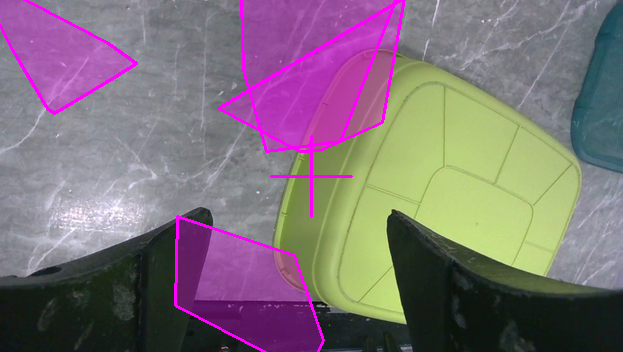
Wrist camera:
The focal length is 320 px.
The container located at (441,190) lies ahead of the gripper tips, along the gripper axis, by 9.7cm.
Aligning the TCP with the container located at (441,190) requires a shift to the right.
